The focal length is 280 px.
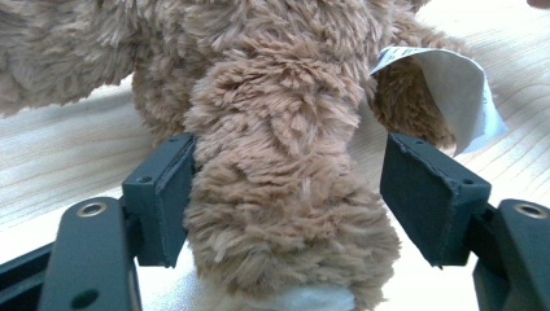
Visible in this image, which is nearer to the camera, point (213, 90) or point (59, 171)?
point (213, 90)

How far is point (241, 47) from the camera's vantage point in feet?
0.315

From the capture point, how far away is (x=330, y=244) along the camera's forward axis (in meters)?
0.076

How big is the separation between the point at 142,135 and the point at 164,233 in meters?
0.117

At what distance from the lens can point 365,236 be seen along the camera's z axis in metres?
0.081

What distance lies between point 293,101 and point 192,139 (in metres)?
0.035

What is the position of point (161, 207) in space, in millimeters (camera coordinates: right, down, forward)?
(-28, 13, 70)

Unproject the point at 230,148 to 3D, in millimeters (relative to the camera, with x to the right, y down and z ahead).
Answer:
(-13, -2, 80)

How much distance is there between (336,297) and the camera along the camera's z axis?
83 millimetres

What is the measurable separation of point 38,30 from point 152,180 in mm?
74

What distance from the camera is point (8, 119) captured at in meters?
0.162

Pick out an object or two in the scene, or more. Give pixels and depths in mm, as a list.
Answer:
- white fabric tag [454, 97]: 112 mm
- furry leg [279, 195]: 75 mm

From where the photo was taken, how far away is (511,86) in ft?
0.837

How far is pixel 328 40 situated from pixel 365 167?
0.345 feet

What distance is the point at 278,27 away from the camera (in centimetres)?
9.7

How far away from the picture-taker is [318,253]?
0.075m

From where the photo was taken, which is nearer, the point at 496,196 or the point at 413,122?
the point at 413,122

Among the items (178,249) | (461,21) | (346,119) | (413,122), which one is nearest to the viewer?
(178,249)
